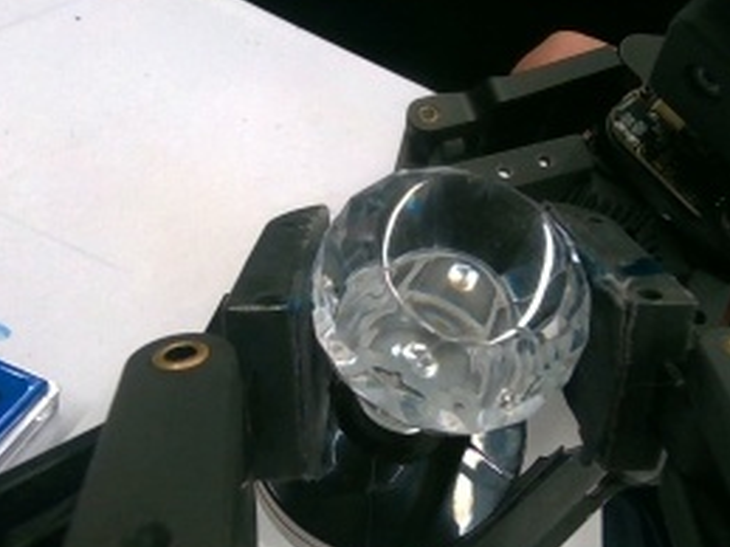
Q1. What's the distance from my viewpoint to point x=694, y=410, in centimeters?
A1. roughly 7.1 centimeters

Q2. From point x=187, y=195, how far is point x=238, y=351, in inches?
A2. roughly 8.5 inches

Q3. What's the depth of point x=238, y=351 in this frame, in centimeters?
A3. roughly 8.1 centimeters

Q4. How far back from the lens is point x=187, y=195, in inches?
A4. roughly 11.1 inches

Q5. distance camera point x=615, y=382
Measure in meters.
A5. roughly 0.080 meters

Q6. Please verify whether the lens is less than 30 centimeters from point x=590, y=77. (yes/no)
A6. yes

